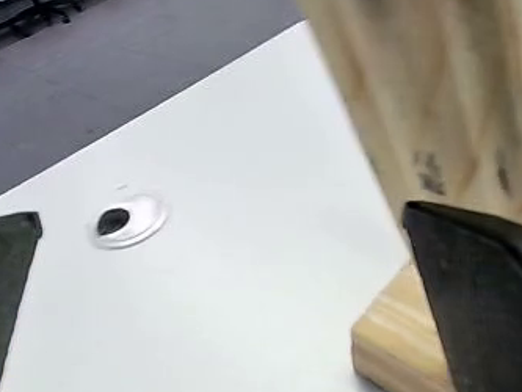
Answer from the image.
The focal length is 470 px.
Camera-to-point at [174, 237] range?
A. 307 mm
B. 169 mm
A
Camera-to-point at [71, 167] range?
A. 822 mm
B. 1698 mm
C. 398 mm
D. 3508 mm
C
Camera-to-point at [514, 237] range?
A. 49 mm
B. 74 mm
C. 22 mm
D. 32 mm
B
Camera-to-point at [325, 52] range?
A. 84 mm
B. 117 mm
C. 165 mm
B
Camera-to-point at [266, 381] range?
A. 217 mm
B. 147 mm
A
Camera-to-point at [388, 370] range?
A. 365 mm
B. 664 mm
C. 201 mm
C
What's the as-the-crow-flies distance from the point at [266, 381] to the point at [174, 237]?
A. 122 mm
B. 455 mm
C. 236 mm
A
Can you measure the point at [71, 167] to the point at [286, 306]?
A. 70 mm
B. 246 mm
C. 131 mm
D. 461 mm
B
